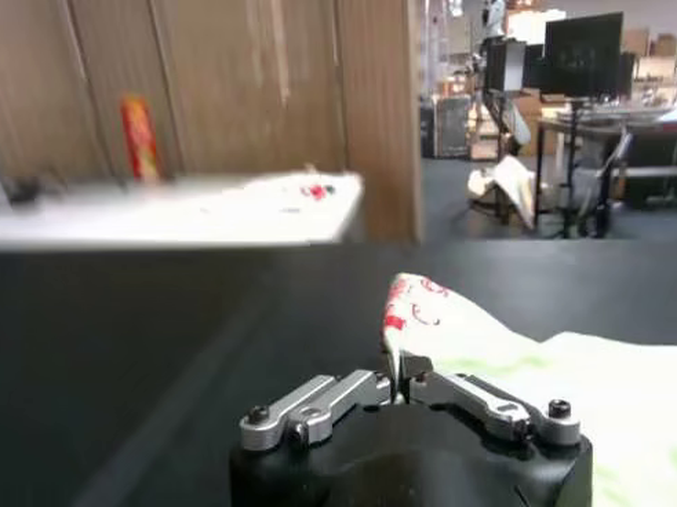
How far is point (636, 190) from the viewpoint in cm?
339.6

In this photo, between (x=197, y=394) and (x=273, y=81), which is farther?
(x=273, y=81)

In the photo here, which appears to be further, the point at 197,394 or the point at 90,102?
the point at 90,102

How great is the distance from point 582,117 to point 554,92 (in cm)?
67.8

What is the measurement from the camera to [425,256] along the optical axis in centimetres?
54.8

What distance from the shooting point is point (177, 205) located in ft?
3.03

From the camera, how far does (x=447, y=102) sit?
5.77 meters

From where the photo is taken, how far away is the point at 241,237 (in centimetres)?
70.5

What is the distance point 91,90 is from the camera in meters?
1.59

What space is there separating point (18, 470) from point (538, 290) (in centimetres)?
42.6

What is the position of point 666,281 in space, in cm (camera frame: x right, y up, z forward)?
(33.2, -2.8, 43.1)

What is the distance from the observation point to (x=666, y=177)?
330.0 centimetres

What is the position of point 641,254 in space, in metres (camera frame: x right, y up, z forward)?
(0.353, -0.001, 0.499)

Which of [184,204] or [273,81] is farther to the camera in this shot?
[273,81]

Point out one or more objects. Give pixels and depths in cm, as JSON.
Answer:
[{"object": "shirt", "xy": [652, 407], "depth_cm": 26.0}]

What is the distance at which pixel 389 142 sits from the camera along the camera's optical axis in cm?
108.9

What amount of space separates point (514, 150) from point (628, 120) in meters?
1.66

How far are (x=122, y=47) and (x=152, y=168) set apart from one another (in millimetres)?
521
